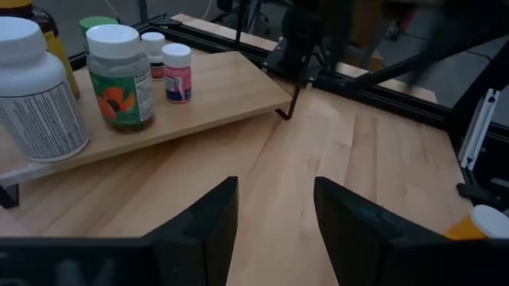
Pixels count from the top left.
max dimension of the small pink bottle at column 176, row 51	8.1cm.
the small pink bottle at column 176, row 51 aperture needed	3.5cm.
